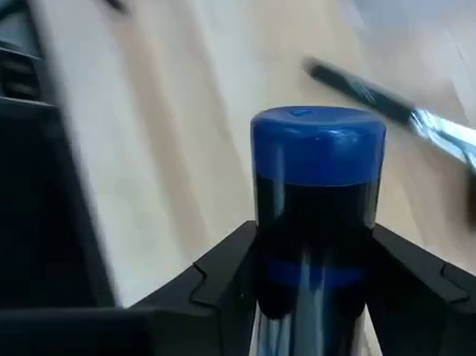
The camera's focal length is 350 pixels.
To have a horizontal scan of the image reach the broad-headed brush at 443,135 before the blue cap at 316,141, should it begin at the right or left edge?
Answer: Right.
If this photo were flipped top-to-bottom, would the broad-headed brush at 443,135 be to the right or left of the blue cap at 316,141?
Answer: Right.
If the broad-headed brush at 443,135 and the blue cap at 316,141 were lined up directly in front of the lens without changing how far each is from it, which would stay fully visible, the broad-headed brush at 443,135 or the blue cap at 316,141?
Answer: The blue cap.
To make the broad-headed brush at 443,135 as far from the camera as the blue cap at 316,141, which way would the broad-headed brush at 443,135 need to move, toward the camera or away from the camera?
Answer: Toward the camera.
